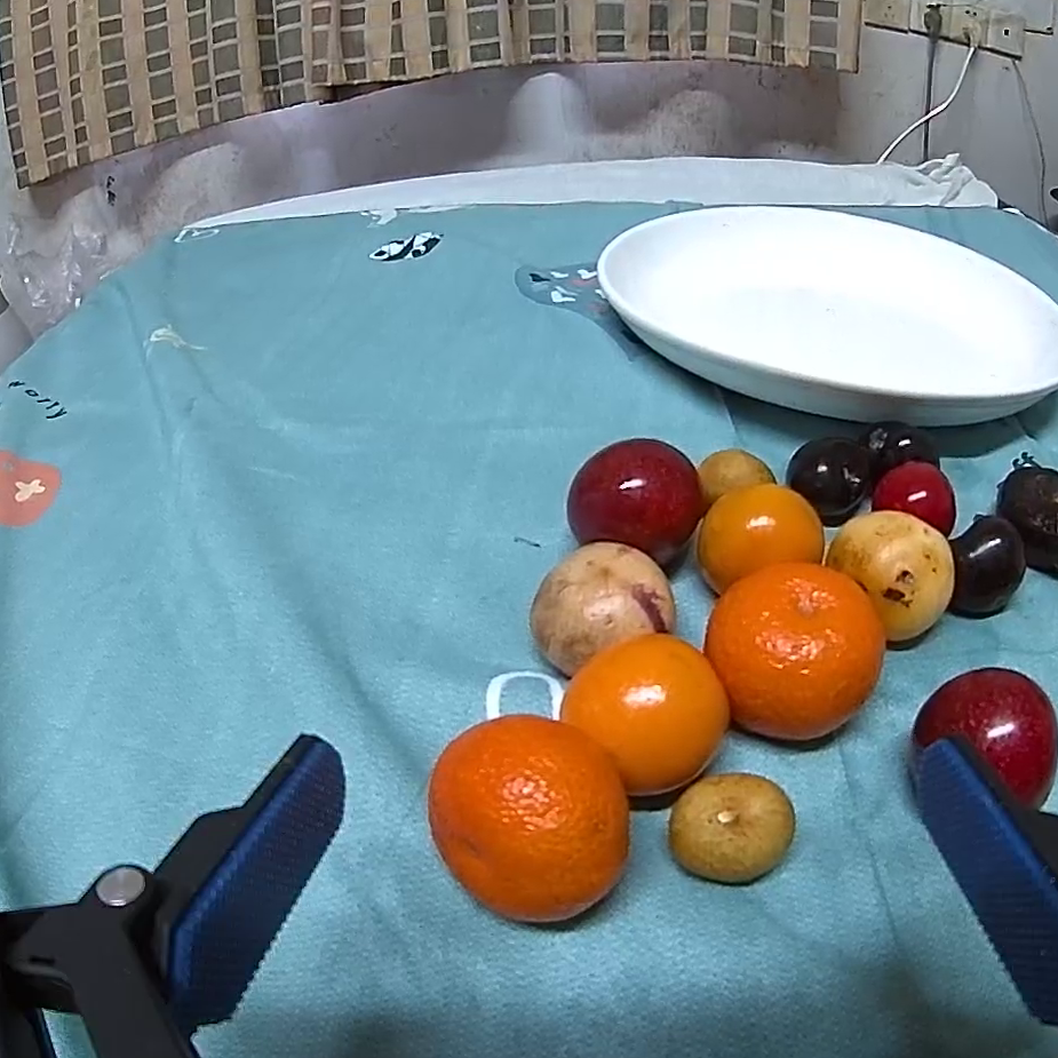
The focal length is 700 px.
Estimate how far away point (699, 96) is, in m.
1.004
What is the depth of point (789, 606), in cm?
16.5
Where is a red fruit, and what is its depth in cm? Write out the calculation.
Location: (638, 495)
Opposite edges: (573, 479), (701, 513)
Apparent size = √((701 − 573)² + (513 − 479)²) = 132 px
True size ≈ 3.9 cm
Depth = focal length × true size / apparent size = 700 × 3.9 / 132 = 20.7 cm
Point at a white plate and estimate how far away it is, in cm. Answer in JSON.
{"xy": [803, 309], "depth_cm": 36.7}
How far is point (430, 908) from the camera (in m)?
0.138
